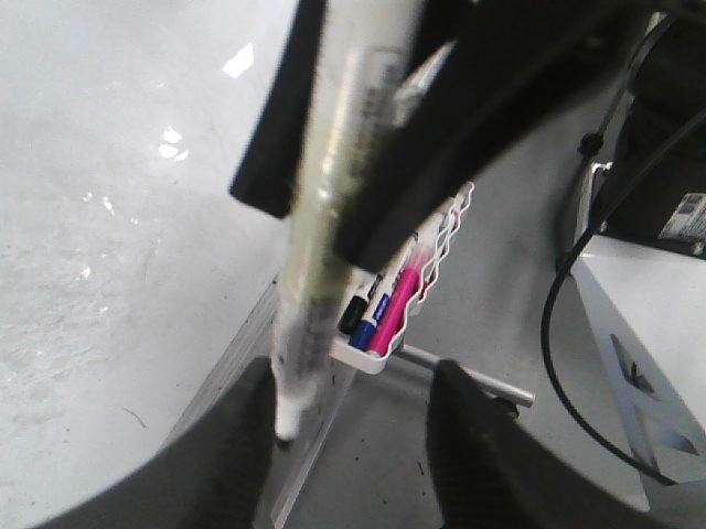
Is the separation between the spot at column 489, row 53 and the camera under 5.4 centimetres? Yes or no? Answer: no
From where this photo was taken, how far away is the spot at column 224, row 411? Answer: 8.7 centimetres
How far is the spot at column 274, row 118 away from the spot at column 538, row 250? Answer: 146.4 centimetres
Tell me the distance from the camera to the spot at column 388, row 479. Answer: 107.7 centimetres
Of the two, the spot at column 192, row 117 and the spot at column 438, row 86, which one is farther back? Answer: the spot at column 192, row 117
What's the spatial distance between the spot at column 489, row 53 and the spot at column 388, row 479? Answer: 110.5 centimetres
Does the spot at column 274, row 118 lie farther from the camera than the spot at column 538, row 250? Yes or no? Answer: no
